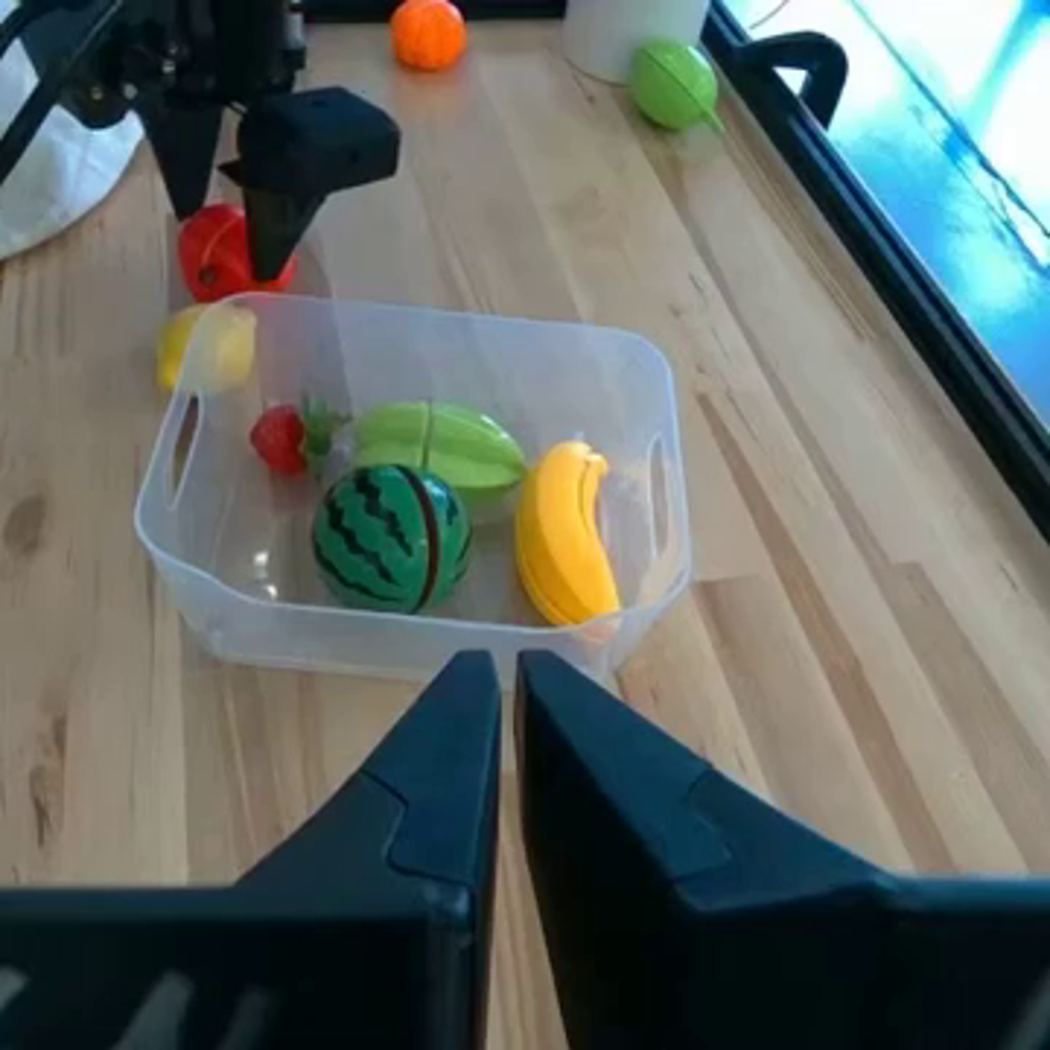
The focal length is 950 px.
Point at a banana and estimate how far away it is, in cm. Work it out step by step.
Position in the image: (567, 573)
Opposite edges: (514, 538), (596, 531)
Span in the image = √((596 - 514)² + (538 - 531)²) = 82 px
Physical span ≈ 3.4 cm
Depth = focal length × physical span / span in the image = 950 × 3.4 / 82 = 39.4 cm
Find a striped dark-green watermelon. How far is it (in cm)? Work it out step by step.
Position in the image: (392, 529)
Opposite edges: (313, 538), (471, 538)
Span in the image = 471 - 313 = 158 px
Physical span ≈ 6.5 cm
Depth = focal length × physical span / span in the image = 950 × 6.5 / 158 = 39.1 cm
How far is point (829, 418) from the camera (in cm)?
50.5
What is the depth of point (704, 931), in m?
0.053
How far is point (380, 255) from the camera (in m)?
0.563
